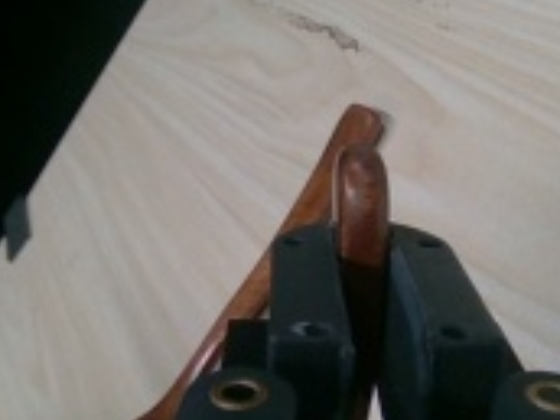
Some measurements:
Query: The surface at (x=43, y=405) is how far from the camera?
1: 6.0 inches
2: 4.2 inches
3: 8.6 inches
4: 12.2 inches
Result: 4
Query: How much distance separates the camera from the surface at (x=128, y=79)?
1: 29.6 inches
2: 7.6 inches
3: 15.0 inches
Result: 3
Query: Is the surface at (x=135, y=89) or the surface at (x=389, y=63) the nearer one?
1: the surface at (x=135, y=89)
2: the surface at (x=389, y=63)
Result: 2
Query: What's the straight distance from the surface at (x=389, y=63) over to the surface at (x=135, y=89)?
1: 4.5 inches
2: 7.1 inches
3: 18.0 inches
4: 11.3 inches
Result: 2
Query: I'd like the distance from the camera to the surface at (x=532, y=50).
1: 7.4 inches
2: 0.8 inches
3: 1.7 inches
4: 3.6 inches
Result: 1
Query: How far is the surface at (x=405, y=314) from where the picture was taken?
1: 3.4 inches
2: 7.0 inches
Result: 1
